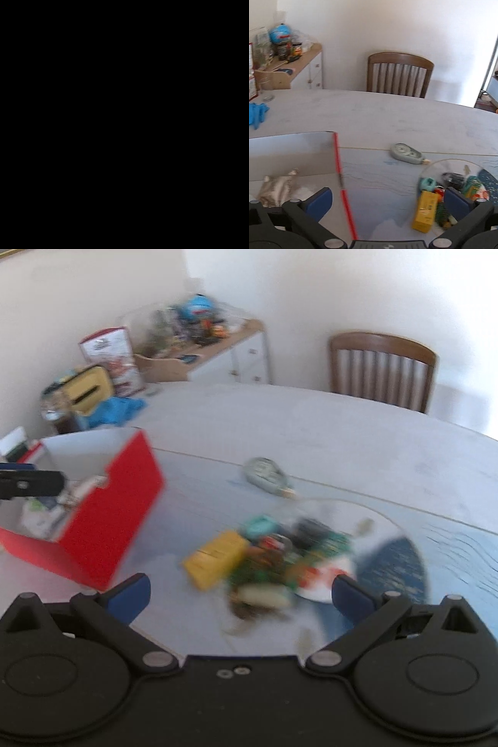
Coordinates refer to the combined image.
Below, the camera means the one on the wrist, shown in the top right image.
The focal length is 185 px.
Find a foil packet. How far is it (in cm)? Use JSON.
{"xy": [278, 190], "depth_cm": 26.1}
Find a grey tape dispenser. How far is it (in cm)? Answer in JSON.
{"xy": [406, 153], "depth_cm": 42.7}
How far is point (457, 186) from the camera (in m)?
0.357
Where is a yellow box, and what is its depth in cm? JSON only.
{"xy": [424, 212], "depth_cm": 29.6}
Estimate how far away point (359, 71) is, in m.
1.215
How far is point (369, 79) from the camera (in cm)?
114.8
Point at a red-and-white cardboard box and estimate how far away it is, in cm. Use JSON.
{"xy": [274, 151], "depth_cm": 28.9}
